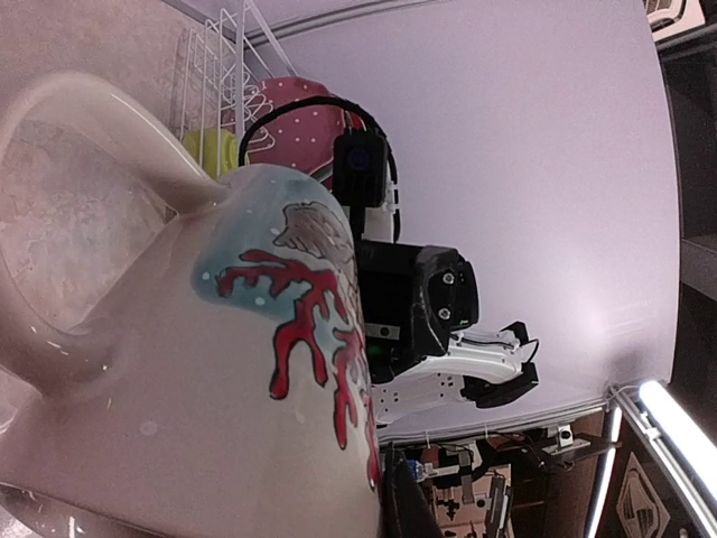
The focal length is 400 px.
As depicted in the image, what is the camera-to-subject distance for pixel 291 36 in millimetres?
756

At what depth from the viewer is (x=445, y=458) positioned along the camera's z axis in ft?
3.24

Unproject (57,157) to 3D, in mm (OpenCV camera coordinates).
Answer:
(-257, -95, 259)

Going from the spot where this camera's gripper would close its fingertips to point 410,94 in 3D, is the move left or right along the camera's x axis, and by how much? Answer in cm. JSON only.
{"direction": "right", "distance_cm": 10.4}

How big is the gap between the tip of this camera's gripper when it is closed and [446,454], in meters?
1.02

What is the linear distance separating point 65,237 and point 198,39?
1.394 ft

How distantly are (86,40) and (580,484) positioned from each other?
5534 millimetres

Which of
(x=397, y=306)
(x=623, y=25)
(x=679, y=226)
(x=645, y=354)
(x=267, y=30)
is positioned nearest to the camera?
(x=397, y=306)

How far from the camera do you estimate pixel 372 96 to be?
771 millimetres

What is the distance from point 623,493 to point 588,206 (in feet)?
14.37

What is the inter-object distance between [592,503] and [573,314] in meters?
4.48

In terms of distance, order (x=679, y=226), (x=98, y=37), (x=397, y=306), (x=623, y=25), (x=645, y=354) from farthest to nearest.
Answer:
(x=645, y=354) → (x=679, y=226) → (x=623, y=25) → (x=98, y=37) → (x=397, y=306)

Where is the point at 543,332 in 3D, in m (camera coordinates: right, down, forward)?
(0.429, 0.145, 0.849)

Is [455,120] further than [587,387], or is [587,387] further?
[587,387]

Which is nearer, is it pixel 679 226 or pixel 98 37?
pixel 98 37

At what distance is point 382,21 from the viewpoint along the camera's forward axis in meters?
0.73

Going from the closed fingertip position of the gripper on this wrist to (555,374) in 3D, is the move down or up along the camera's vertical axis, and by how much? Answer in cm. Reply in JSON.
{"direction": "down", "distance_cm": 20.7}

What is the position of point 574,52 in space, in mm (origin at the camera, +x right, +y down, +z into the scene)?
(464, -471, 680)

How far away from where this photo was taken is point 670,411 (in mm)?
638

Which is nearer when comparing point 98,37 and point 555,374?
point 98,37

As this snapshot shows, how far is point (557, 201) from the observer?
77.2 centimetres

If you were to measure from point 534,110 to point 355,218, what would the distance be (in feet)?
2.19

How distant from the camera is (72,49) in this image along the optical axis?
267 mm

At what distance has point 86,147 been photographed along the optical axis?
0.30 metres

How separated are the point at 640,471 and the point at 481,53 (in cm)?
426.5

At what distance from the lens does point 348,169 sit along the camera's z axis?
0.849 ft

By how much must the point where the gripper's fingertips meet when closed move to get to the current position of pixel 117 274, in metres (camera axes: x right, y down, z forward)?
(-0.230, -0.047, 0.232)
